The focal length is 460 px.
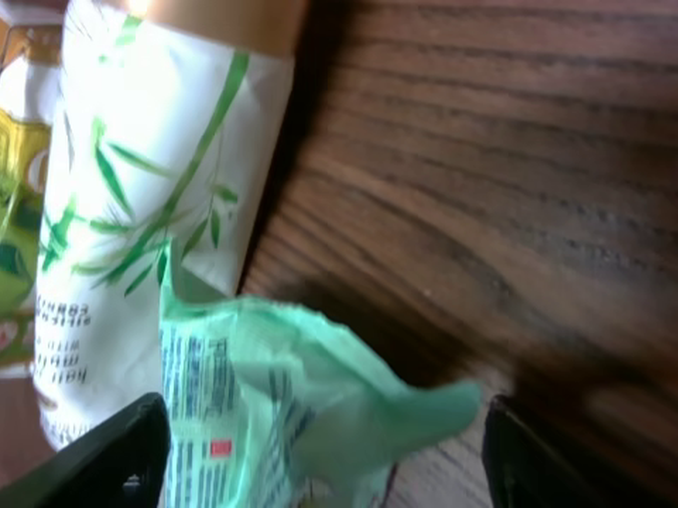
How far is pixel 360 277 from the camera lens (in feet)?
0.398

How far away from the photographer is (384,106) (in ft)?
0.370

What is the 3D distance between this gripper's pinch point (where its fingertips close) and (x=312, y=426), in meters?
0.007

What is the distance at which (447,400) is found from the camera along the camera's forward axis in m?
0.080

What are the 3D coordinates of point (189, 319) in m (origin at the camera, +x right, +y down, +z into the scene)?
(-0.034, 0.015, 0.104)

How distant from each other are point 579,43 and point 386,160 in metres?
0.046

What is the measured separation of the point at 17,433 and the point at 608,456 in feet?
1.059

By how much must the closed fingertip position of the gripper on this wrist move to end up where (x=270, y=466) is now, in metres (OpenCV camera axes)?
(-0.011, 0.010, 0.000)

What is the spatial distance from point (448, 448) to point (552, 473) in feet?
0.153

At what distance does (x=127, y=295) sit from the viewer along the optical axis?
114 mm

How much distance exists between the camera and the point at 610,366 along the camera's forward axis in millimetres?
91

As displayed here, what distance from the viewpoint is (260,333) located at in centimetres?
9.9

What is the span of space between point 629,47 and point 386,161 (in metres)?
0.053

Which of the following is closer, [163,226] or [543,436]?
[543,436]

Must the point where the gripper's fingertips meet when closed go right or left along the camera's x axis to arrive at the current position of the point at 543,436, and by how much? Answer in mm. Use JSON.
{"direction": "right", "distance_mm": 36}

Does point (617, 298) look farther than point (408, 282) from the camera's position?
No

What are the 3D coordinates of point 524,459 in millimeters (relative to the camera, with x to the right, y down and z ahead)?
(31, 34, 77)

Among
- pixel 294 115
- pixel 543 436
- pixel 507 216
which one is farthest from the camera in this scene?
pixel 294 115

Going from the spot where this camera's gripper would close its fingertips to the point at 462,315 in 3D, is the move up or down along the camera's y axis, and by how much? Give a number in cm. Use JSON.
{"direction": "up", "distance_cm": 2.0}

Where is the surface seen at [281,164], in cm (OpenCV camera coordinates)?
(-1.7, -2.6, 13.3)

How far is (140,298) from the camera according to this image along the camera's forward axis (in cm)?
11.8

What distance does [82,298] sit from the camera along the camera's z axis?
107 millimetres

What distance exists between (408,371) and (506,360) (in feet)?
0.080

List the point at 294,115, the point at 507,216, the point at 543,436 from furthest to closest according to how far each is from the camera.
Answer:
the point at 294,115 → the point at 507,216 → the point at 543,436

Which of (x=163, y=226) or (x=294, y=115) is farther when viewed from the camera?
(x=294, y=115)

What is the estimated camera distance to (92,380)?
0.123 metres

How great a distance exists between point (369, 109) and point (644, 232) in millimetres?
66
